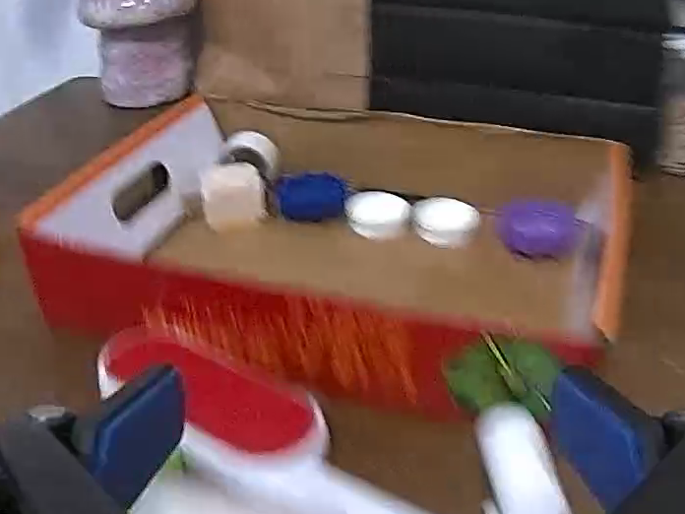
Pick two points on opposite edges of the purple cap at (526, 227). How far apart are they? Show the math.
Actual size ≈ 5.8 cm
Endpoints: (497, 227), (580, 227)
Size in pixels = 580 - 497 = 83 px
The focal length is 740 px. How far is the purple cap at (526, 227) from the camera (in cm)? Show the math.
Distance = focal length · actual size / size in pixels = 740 · 5.8 / 83 = 51.7 cm
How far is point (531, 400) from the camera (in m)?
0.33
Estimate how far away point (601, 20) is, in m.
0.56
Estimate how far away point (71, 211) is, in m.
0.44
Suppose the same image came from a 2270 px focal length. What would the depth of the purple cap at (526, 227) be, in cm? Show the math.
Distance = focal length · actual size / size in pixels = 2270 · 5.8 / 83 = 158.6 cm
